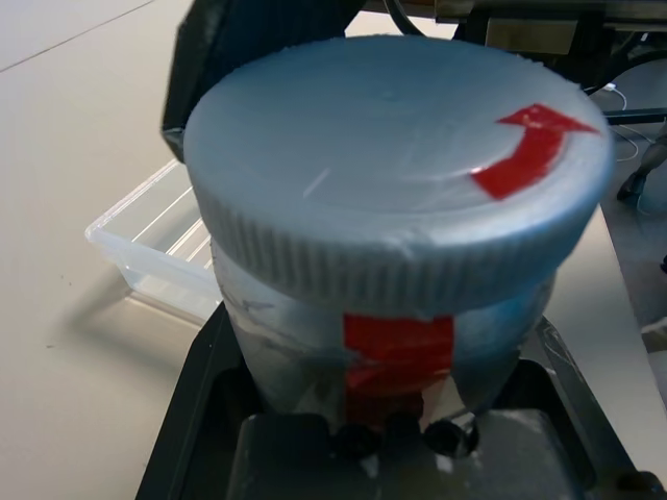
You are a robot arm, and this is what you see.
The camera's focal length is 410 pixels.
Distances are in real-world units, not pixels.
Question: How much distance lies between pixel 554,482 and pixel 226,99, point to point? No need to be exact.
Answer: 75 mm

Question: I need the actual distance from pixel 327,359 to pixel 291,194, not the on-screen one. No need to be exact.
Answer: 27 mm

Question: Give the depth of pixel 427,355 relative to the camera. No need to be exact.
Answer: 62 mm

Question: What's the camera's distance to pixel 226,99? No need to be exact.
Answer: 69 mm

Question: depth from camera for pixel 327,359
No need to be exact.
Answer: 65 mm

